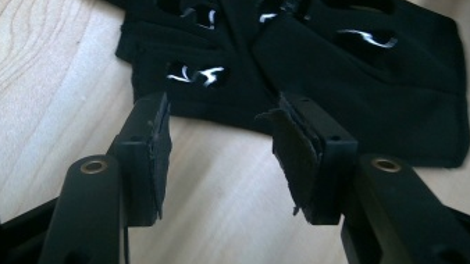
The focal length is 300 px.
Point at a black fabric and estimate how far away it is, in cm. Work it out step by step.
Position in the image: (246, 28)
Edges: (125, 16), (465, 87)
Size in pixels = √((465 - 125)² + (87 - 16)²) = 347 px
True size ≈ 18.9 cm
Distance = focal length × true size / size in pixels = 300 × 18.9 / 347 = 16.3 cm
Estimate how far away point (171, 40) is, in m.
0.148
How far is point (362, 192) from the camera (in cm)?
7.0
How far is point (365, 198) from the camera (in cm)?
6.8
